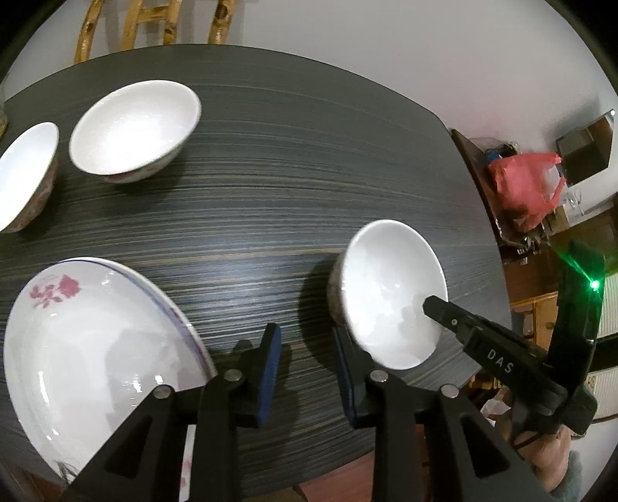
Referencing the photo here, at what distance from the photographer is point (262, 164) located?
210 millimetres

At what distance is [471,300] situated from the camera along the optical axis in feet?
1.034

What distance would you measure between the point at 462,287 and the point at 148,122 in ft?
1.455

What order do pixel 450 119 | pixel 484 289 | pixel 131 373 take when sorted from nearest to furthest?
pixel 131 373
pixel 484 289
pixel 450 119

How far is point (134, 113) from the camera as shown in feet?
0.451

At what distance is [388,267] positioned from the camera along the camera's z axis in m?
0.197

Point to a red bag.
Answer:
[525, 185]

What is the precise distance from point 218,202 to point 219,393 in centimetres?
15.6

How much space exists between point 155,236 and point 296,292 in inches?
4.75

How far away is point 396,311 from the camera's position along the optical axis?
0.637 feet

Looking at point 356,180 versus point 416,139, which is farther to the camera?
point 416,139

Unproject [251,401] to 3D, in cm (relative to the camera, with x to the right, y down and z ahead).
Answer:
(-1.8, 4.5, 6.9)

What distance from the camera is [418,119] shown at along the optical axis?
41.5cm

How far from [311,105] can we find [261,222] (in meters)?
0.202

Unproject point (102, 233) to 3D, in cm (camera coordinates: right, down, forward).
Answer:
(-15.8, -2.6, 13.4)

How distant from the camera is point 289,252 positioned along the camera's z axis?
0.197 meters

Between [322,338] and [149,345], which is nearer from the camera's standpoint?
[149,345]

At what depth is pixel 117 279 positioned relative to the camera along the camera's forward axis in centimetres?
11.2
